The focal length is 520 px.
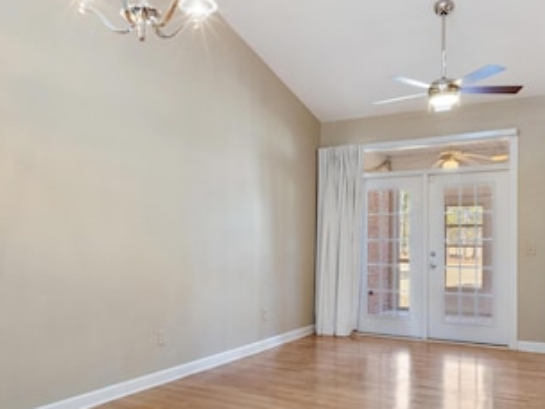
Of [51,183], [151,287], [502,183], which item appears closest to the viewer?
[51,183]

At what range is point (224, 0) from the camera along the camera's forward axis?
5.16m

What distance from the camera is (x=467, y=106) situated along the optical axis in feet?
20.9

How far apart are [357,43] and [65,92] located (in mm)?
3088

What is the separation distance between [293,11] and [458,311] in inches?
155

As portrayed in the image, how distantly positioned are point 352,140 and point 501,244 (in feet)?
7.42

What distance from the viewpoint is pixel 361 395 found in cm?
404

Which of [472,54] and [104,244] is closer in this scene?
[104,244]

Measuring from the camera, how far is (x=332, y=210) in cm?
688

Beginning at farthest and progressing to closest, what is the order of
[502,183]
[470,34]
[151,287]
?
[502,183]
[470,34]
[151,287]

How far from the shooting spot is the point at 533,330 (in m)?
5.79

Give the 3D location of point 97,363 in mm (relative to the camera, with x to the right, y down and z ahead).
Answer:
(-1307, 1188, 3742)

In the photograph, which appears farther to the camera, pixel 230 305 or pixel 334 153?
pixel 334 153

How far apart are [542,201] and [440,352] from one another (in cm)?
200

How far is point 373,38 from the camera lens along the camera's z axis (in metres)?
5.38

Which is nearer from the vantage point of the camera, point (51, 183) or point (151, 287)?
point (51, 183)

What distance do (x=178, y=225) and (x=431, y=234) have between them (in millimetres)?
3453

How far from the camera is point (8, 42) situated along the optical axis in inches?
130

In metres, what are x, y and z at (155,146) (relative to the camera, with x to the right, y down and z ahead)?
(-1.00, -0.48, 4.39)

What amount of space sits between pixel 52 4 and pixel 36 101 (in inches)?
27.2

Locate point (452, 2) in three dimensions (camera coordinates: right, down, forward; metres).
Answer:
(1.55, -1.73, 4.77)

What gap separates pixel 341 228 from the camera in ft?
22.4

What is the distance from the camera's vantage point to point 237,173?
546cm
